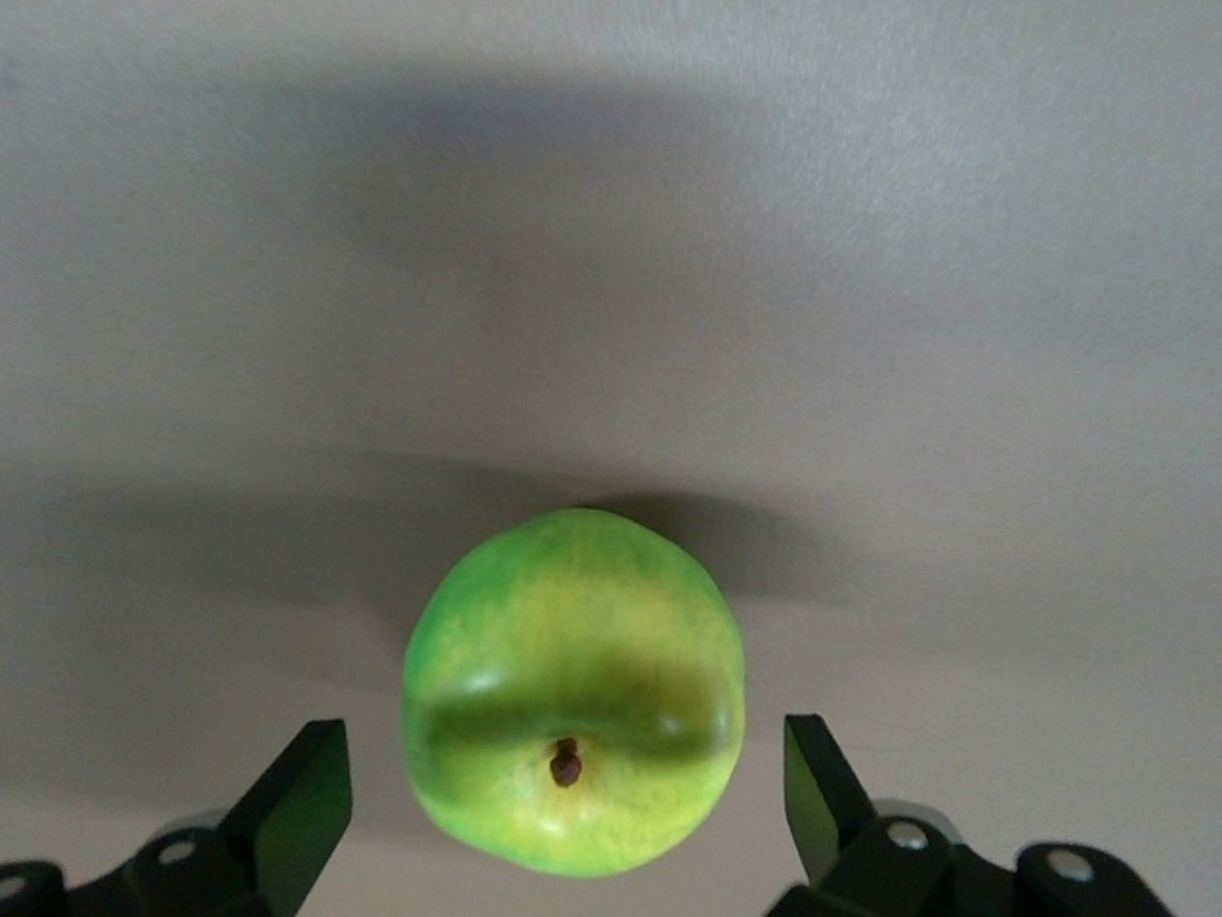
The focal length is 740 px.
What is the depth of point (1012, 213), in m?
0.169
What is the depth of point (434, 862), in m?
0.262
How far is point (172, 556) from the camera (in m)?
0.216
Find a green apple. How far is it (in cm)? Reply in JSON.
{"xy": [575, 711], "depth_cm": 14.6}
